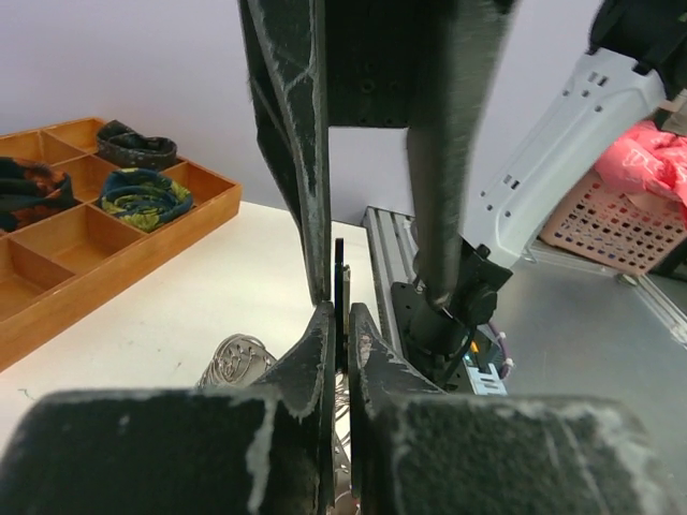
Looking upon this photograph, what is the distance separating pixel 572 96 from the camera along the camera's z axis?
1.161 feet

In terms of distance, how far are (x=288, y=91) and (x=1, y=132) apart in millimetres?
739

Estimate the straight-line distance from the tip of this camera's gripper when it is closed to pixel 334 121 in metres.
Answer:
0.071

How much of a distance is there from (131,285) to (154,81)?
1.067 ft

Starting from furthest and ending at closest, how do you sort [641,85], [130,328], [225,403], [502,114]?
[502,114] > [130,328] > [641,85] > [225,403]

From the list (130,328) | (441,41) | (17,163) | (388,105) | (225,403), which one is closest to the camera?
(225,403)

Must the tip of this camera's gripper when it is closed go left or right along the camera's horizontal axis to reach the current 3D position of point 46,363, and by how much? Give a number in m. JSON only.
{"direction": "left", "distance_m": 0.252}

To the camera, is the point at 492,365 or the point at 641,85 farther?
the point at 492,365

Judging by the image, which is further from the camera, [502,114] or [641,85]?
[502,114]

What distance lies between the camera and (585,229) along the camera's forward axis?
30.49 inches

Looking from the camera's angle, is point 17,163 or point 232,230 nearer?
point 17,163

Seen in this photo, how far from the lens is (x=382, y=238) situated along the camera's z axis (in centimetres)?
67.4

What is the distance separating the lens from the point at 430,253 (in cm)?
12.0

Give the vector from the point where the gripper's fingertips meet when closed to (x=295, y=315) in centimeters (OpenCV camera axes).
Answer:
(-5.9, 4.8, 32.6)

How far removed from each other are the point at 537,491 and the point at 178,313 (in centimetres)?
44.4

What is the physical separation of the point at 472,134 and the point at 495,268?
1.002ft

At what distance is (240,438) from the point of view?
0.031m

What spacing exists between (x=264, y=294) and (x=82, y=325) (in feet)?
0.601

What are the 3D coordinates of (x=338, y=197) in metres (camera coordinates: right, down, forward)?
(-0.020, -0.101, 0.724)

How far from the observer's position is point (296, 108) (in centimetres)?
10.5

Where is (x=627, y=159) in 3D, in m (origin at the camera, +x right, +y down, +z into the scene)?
(0.436, -0.153, 0.652)

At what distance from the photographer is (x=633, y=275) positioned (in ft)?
2.650

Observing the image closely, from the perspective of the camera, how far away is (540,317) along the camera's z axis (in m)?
0.616

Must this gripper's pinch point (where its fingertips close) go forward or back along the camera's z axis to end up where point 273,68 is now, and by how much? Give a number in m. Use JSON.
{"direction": "back", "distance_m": 0.045}

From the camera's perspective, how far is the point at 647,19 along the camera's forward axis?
0.321m

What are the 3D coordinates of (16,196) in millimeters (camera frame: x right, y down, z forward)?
(-345, -62, 428)

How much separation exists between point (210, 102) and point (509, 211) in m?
0.463
